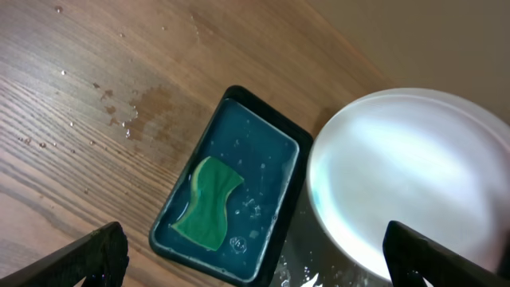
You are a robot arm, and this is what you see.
The gripper's remaining advance to be level with the sponge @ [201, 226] is 8.2 inches.
The lateral move that lines the hand up with the sponge is 3.0 inches left.
